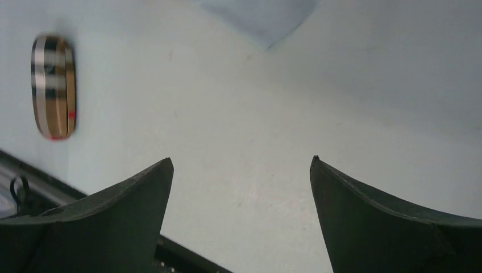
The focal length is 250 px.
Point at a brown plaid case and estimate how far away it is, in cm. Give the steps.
Location: (52, 55)
Edge pixels: (50, 35), (56, 139)
Size in pixels = √((56 − 50)² + (139 − 35)²) = 104 px
Physical size ≈ 15.2 cm
Depth = focal length × physical size / size in pixels = 250 × 15.2 / 104 = 36.5 cm
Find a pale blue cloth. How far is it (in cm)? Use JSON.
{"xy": [266, 19], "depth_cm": 24.3}
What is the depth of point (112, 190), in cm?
9.4
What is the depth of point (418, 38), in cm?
19.3
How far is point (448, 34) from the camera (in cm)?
18.5
